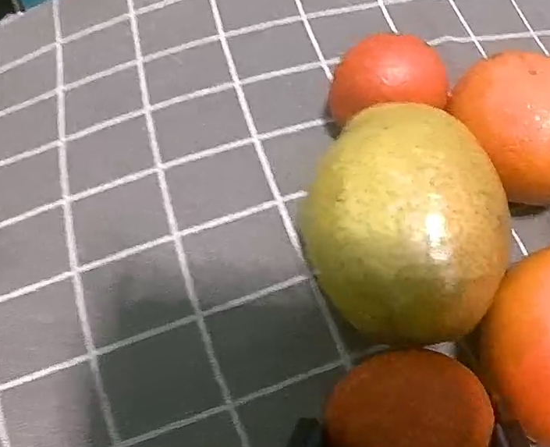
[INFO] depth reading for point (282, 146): 0.19 m.
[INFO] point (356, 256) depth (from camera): 0.12 m.
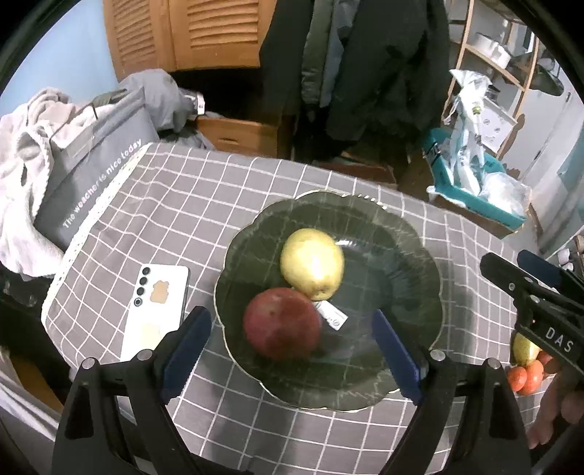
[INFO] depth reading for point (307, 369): 0.21 m.
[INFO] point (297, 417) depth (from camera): 0.18 m.
